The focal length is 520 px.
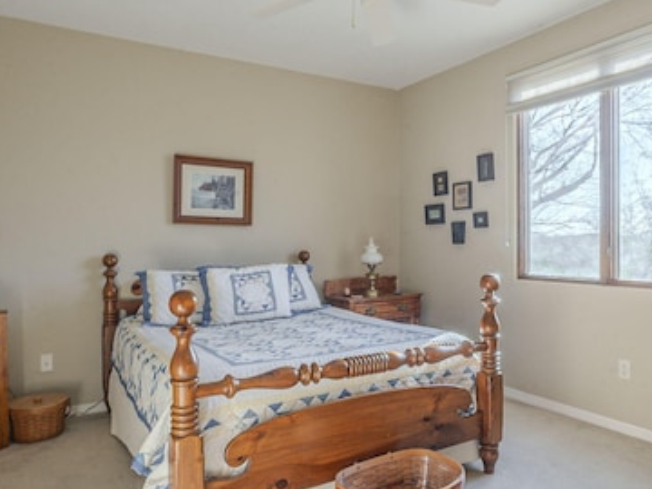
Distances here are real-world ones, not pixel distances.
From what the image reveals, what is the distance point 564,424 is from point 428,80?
301 cm

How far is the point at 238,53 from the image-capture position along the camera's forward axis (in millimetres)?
4046

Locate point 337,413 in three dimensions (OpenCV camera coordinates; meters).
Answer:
(0.06, 0.70, 2.16)

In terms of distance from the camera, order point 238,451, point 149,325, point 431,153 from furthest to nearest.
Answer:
point 431,153, point 149,325, point 238,451

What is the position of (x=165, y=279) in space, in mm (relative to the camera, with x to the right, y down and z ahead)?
(-1033, 230, 3464)

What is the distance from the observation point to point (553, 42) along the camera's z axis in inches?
134

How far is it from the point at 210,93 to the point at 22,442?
2.67 metres

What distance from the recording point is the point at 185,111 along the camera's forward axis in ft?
13.2

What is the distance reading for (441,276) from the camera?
4427mm

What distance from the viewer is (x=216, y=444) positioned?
1.95 m

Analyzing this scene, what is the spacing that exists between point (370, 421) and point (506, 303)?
198 centimetres

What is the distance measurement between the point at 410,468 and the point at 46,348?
2.62 m

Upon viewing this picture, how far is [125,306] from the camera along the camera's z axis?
3.73 metres

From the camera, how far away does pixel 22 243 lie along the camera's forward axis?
11.6ft

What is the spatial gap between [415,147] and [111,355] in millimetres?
3014

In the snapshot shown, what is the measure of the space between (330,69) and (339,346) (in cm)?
271

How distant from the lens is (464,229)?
4.16 m

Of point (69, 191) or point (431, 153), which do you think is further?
point (431, 153)

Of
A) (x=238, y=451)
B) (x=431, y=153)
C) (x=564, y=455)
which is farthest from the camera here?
(x=431, y=153)

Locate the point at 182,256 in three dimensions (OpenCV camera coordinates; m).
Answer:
(-1.07, 0.09, 4.00)

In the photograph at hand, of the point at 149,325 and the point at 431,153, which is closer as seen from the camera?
the point at 149,325

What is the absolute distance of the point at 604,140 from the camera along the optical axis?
3.19m

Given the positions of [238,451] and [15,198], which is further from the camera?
[15,198]
